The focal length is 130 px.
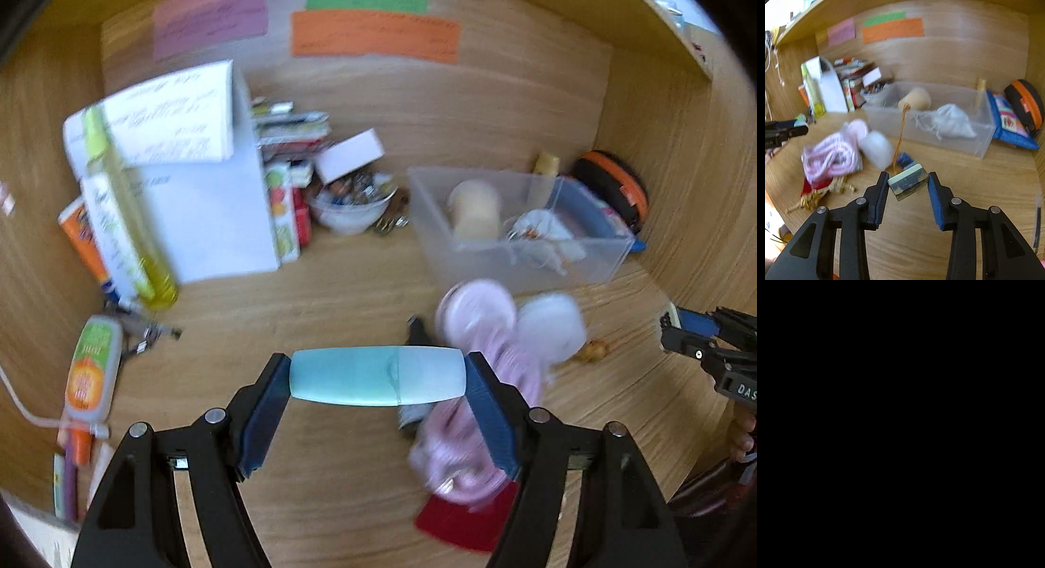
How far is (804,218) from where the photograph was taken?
0.505 feet

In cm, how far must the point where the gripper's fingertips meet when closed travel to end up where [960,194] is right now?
10.5

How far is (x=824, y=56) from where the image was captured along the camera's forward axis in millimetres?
420

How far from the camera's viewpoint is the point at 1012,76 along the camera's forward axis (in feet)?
0.851

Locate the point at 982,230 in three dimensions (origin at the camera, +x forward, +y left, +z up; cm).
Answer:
(5.6, -4.7, -5.4)

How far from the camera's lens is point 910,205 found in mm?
177

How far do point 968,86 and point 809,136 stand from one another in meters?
0.510

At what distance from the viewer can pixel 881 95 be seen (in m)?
0.316

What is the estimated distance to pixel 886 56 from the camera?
0.373 m

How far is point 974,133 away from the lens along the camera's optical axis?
7.72 inches

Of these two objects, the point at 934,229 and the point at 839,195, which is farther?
the point at 839,195

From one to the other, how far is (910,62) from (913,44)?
0.061 meters

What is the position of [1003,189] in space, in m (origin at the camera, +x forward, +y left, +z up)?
(0.167, -0.166, -0.083)

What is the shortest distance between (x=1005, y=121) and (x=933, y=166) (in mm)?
174

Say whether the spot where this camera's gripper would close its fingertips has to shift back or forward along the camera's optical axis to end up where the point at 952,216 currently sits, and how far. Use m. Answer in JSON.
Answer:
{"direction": "back", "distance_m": 0.065}

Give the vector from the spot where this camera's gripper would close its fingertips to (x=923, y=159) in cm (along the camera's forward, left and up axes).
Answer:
(11.1, -3.1, 0.5)

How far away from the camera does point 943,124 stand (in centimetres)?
21.4

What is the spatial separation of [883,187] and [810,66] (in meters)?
0.446

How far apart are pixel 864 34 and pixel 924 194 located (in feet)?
1.599

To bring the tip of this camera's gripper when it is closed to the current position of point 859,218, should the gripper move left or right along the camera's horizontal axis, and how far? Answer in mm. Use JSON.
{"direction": "left", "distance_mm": 28}

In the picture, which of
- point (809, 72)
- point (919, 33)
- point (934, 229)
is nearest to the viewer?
point (934, 229)

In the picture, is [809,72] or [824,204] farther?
[809,72]

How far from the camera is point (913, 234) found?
0.144 meters

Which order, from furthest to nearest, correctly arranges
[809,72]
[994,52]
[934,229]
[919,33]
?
[809,72] → [919,33] → [994,52] → [934,229]

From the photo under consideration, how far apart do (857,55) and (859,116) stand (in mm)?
241

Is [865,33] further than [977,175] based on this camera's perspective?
Yes

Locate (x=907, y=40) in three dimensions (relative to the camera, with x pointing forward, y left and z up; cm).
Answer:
(31.5, -0.6, 29.7)
